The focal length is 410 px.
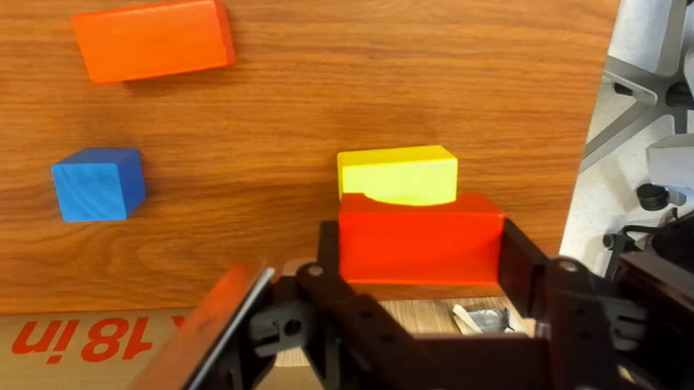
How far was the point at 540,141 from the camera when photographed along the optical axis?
24.7 cm

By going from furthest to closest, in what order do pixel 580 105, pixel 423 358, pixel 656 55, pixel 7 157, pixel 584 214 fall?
pixel 584 214, pixel 656 55, pixel 580 105, pixel 7 157, pixel 423 358

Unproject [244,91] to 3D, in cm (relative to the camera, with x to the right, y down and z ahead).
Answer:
(-5.4, -5.4, 21.8)

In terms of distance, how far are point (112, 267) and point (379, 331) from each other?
215 mm

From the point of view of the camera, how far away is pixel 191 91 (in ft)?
0.70

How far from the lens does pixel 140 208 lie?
23.5 centimetres

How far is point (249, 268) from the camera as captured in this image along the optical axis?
0.406 ft

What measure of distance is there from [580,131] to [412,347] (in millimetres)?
219

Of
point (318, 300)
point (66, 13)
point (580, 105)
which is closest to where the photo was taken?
point (318, 300)

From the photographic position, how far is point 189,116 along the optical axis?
219mm

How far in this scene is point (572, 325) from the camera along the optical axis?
9.0 centimetres

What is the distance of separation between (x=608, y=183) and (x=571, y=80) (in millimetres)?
1090

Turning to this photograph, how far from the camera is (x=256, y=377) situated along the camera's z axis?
114mm

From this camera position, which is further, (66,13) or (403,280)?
(66,13)

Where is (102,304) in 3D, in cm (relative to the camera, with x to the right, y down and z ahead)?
(-15.0, 6.8, 25.4)

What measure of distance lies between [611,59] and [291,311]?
40.58 inches

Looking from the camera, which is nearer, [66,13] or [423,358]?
[423,358]

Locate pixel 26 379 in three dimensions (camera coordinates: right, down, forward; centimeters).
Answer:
(-18.5, 10.7, 23.8)

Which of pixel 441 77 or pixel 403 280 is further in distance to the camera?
pixel 441 77

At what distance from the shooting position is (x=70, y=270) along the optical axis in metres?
0.24

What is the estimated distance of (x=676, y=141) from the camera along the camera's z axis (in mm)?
560

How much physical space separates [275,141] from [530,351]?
17.2 cm

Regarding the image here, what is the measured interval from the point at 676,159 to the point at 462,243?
22.49 inches
